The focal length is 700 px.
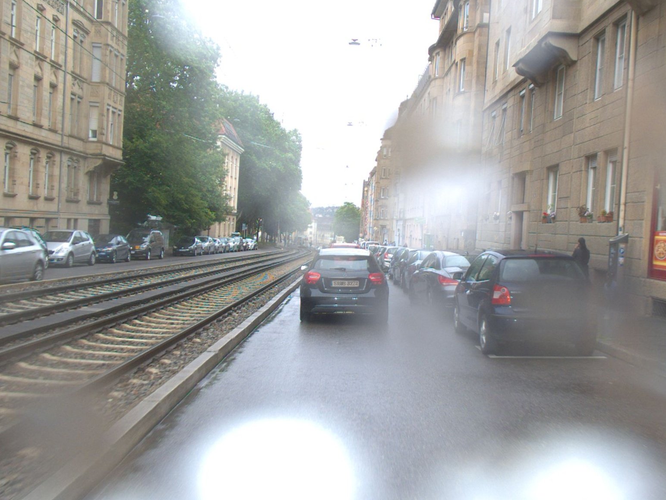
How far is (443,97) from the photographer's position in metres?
51.1

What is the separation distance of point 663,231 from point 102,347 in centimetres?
1178

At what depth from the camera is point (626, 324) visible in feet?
41.5

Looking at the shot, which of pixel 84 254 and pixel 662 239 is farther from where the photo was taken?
pixel 84 254

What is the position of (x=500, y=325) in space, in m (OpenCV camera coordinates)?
(2.34, 1.01, 9.65)

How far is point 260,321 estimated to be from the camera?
12944 millimetres

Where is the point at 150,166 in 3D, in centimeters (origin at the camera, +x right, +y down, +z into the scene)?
(-1299, -567, 5032)

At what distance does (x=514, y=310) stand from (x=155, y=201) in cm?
4335

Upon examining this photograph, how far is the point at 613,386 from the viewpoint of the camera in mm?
7646

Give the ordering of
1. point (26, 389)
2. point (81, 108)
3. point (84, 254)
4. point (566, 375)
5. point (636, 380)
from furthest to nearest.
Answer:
point (81, 108)
point (84, 254)
point (566, 375)
point (636, 380)
point (26, 389)

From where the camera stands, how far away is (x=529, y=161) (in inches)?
985

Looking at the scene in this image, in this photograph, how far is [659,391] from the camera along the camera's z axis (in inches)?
290

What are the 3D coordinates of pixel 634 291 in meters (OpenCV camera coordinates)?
(6.98, 0.90, 15.83)

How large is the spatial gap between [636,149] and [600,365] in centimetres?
872

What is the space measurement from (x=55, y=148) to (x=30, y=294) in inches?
1014

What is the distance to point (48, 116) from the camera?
3839cm

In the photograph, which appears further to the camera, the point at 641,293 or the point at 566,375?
the point at 641,293

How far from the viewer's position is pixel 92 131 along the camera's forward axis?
4429cm

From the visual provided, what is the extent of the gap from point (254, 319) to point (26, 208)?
90.5ft

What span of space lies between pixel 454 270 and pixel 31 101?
29.2 metres

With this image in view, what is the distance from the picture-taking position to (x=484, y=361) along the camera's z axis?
951 centimetres

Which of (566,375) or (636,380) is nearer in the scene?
(636,380)

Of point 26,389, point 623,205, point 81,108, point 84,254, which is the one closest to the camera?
point 26,389
